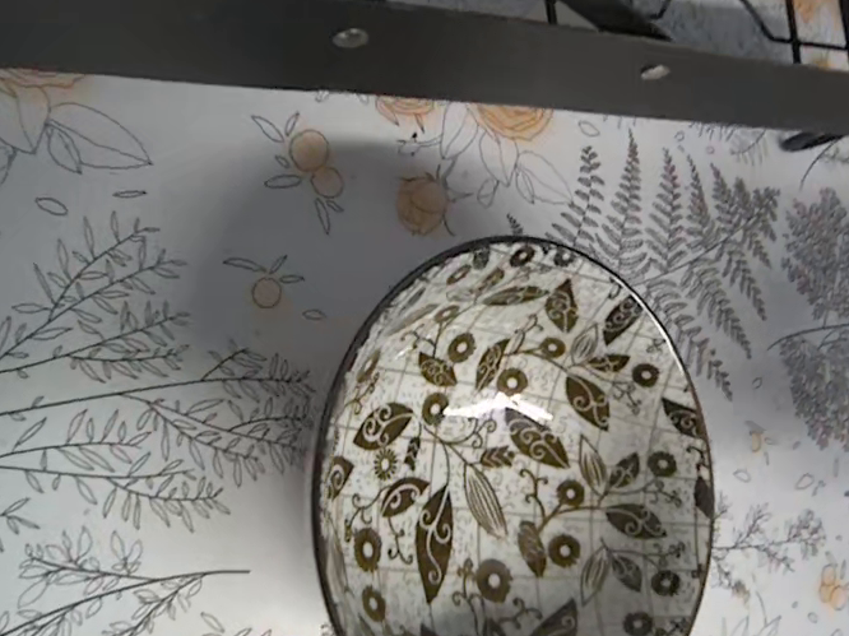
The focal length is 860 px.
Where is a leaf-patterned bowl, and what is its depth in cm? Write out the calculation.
Pixel: (509, 481)
Edge pixels: (315, 502), (713, 502)
Apparent size = 713 - 315 = 398 px
Physical size ≈ 10.7 cm
Distance from the camera = focal length × physical size / apparent size = 860 × 10.7 / 398 = 23.1 cm
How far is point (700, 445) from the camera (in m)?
0.238
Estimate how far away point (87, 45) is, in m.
0.183
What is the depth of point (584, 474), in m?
0.257
